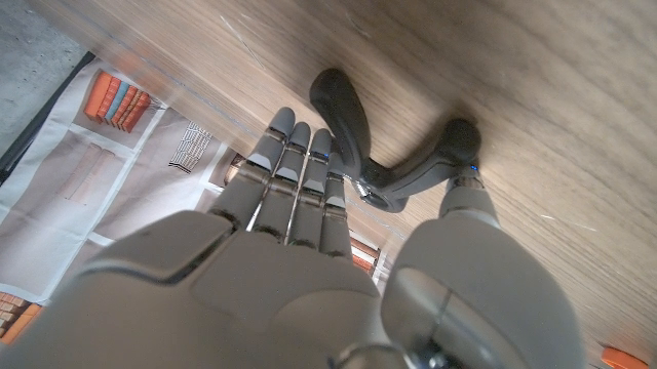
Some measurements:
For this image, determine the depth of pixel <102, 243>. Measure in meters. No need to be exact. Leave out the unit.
0.55

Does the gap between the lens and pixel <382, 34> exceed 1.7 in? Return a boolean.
true

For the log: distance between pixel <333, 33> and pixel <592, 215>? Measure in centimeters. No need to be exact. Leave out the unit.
16

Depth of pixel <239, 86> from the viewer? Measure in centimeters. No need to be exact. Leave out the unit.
23

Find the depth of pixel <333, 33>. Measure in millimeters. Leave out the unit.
111

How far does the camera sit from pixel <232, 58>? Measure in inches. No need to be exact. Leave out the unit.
8

